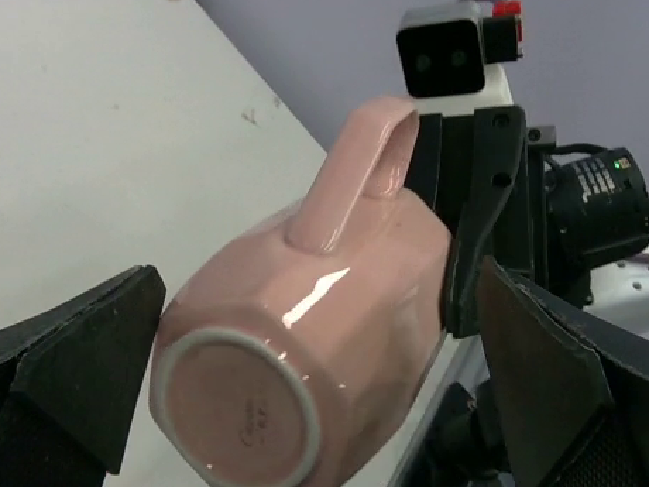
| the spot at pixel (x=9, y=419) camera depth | 8.9 cm |
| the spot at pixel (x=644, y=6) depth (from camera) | 63.5 cm |
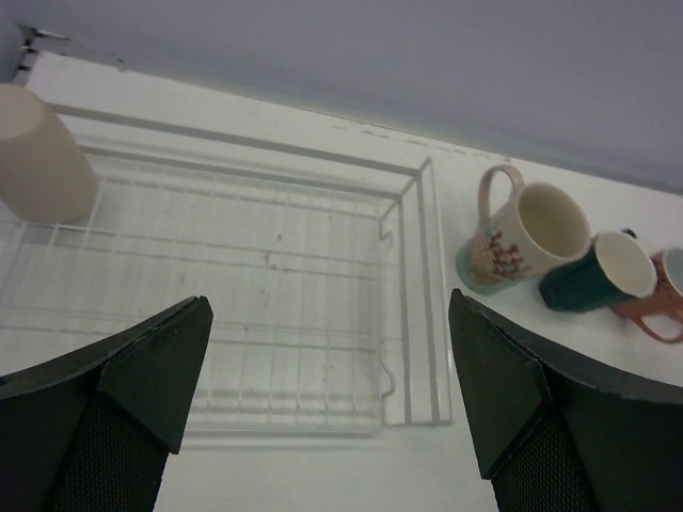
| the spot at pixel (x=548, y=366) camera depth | 8.3 cm |
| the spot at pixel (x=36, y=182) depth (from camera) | 33.3 cm |
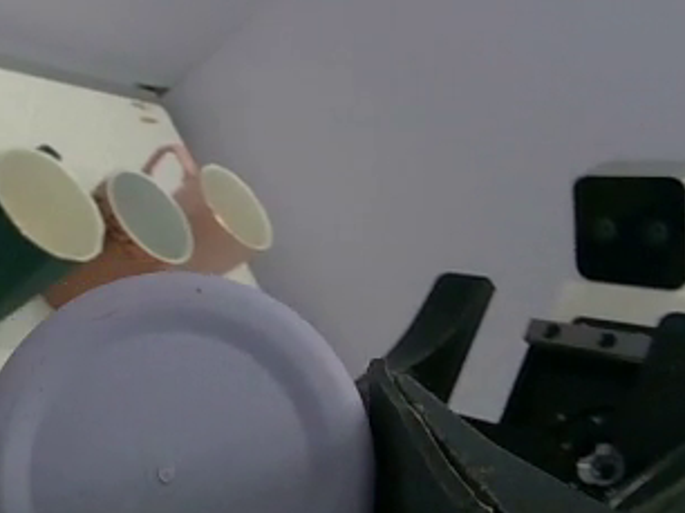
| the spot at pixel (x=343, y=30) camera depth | 94.7 cm |
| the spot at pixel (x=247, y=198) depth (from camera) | 75.6 cm |
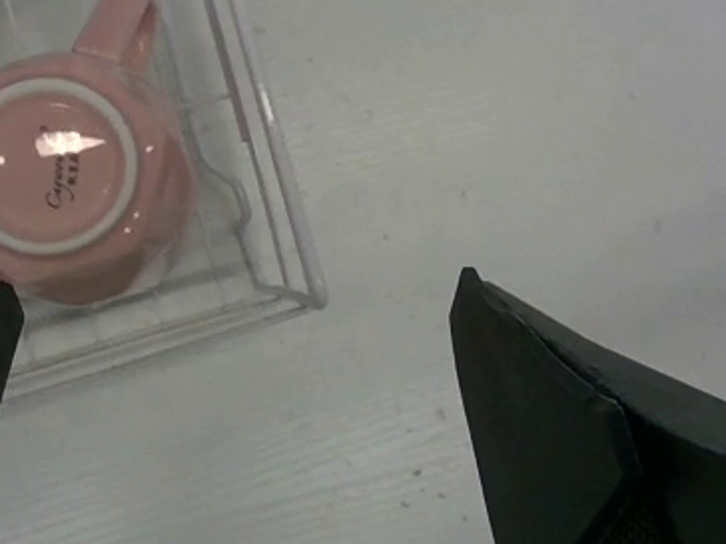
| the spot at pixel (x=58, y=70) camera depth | 19.6 cm |
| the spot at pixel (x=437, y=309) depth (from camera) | 38.0 cm |
